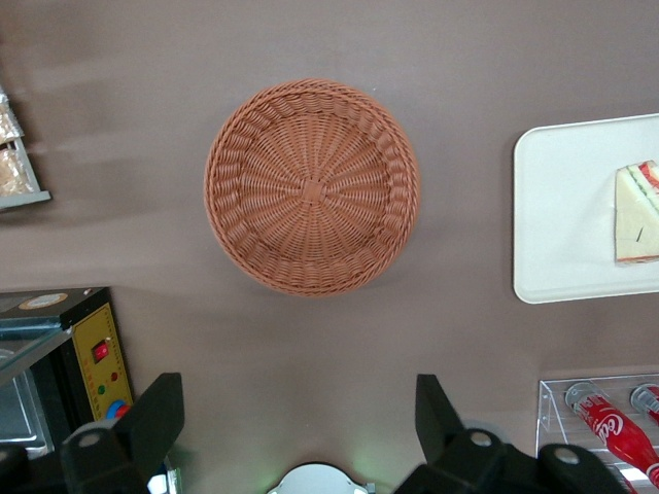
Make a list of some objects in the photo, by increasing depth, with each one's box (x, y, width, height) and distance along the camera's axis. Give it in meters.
- black yellow toaster oven: [0, 287, 133, 169], 0.538 m
- red soda bottle: [565, 382, 94, 105], 0.548 m
- gray rack: [0, 86, 51, 124], 0.557 m
- plastic wrapped snack: [0, 148, 34, 49], 0.562 m
- white rectangular tray: [514, 114, 145, 190], 0.575 m
- round wicker basket: [205, 79, 214, 217], 0.578 m
- clear plastic bin: [0, 349, 54, 109], 0.590 m

